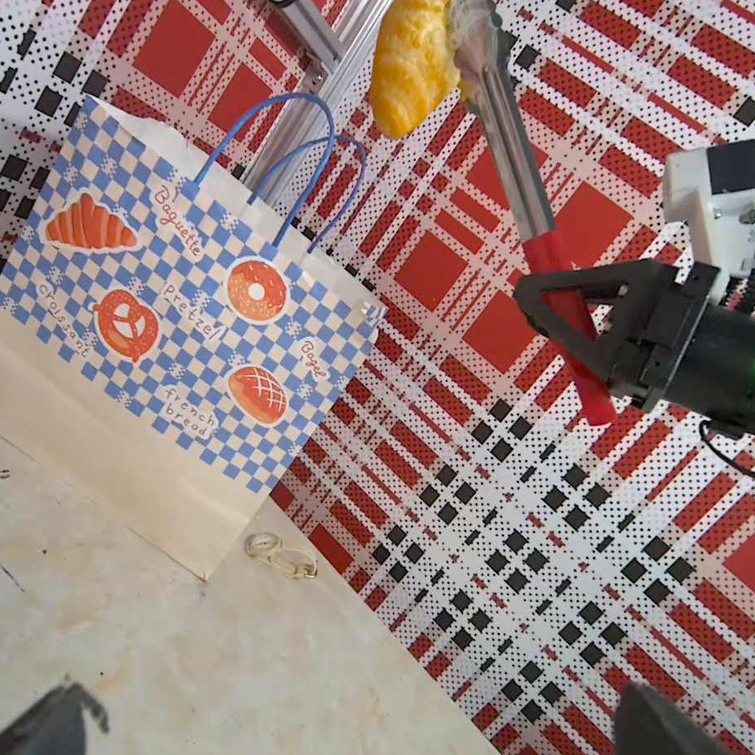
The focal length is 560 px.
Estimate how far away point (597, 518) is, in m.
0.63
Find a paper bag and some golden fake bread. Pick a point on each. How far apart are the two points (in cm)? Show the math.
Paper bag: at (164, 325), depth ≈ 44.1 cm
Golden fake bread: at (411, 52), depth ≈ 39.1 cm
Offset in the image plane ≈ 25.8 cm
Depth offset = 44.1 − 39.1 = 5.0 cm
Straight-line distance = √(offset in the image plane² + depth offset²) = √(25.8² + 5.0²) = 26.3 cm
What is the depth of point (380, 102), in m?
0.41
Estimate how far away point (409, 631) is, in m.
0.72
